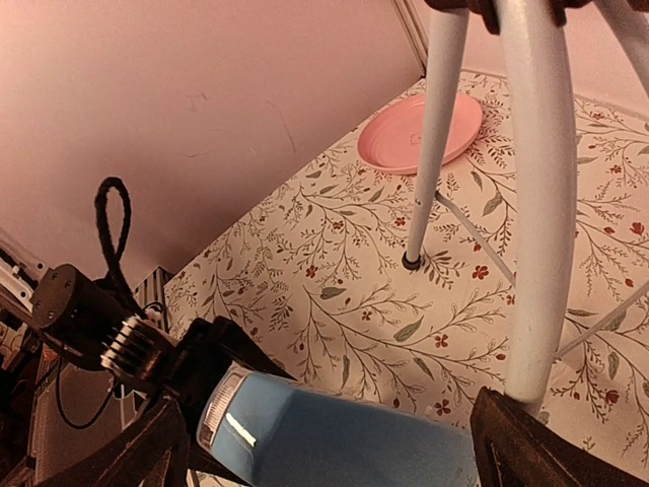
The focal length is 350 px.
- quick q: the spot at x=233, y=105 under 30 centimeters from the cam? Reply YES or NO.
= NO
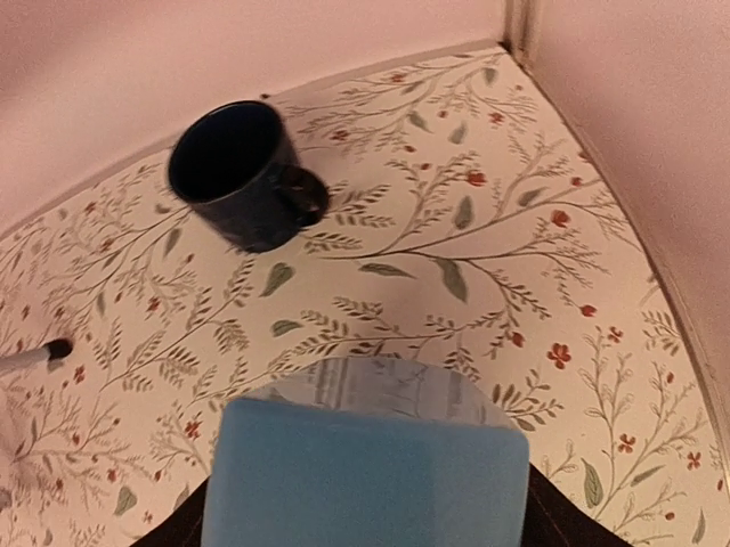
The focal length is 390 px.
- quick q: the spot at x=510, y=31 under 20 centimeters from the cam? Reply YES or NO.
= NO
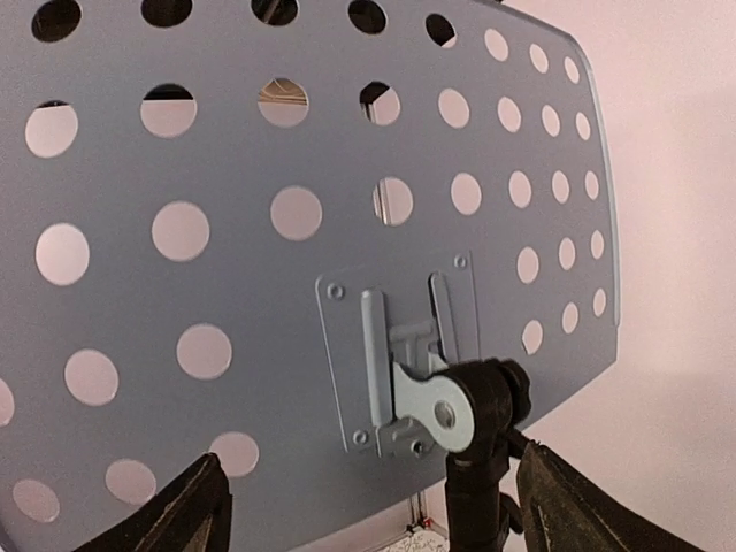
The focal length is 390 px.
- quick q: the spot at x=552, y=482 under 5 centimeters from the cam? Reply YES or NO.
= NO
